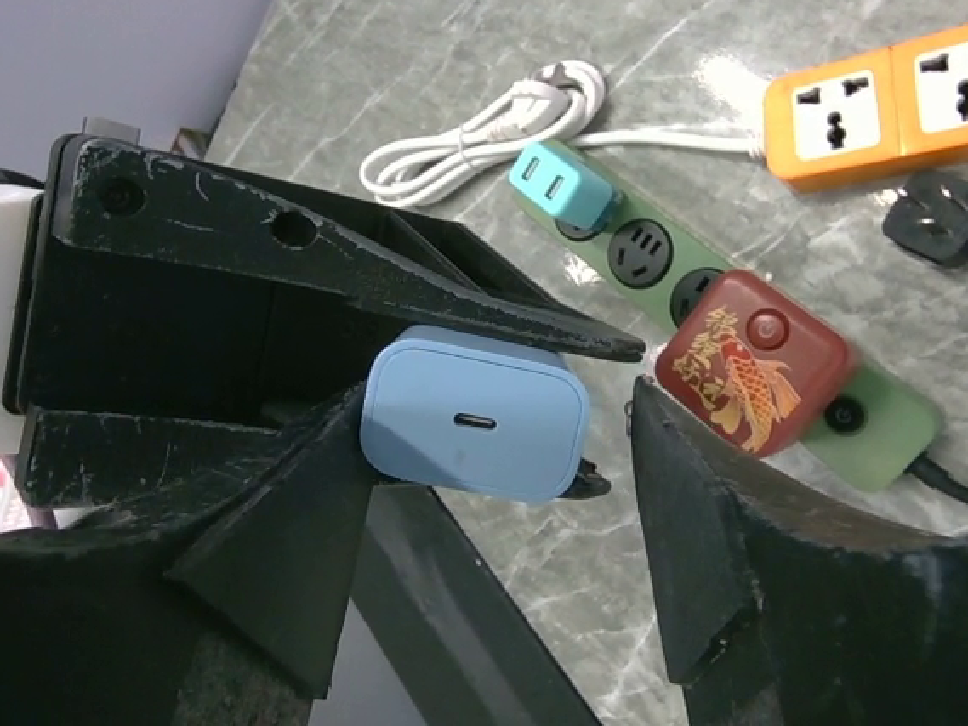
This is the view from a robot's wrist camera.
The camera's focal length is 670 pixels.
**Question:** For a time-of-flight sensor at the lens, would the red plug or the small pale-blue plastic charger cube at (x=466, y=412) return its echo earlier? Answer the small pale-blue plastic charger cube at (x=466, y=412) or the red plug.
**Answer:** the small pale-blue plastic charger cube

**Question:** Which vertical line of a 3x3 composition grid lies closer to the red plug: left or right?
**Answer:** right

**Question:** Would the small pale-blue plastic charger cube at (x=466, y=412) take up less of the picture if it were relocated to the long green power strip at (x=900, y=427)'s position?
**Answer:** yes

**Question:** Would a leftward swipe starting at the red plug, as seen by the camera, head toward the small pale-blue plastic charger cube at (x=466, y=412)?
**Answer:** yes

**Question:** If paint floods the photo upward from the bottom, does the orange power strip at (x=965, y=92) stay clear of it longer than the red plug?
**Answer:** yes

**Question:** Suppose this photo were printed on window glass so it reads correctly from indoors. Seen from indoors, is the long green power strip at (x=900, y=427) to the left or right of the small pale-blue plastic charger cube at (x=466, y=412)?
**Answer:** right

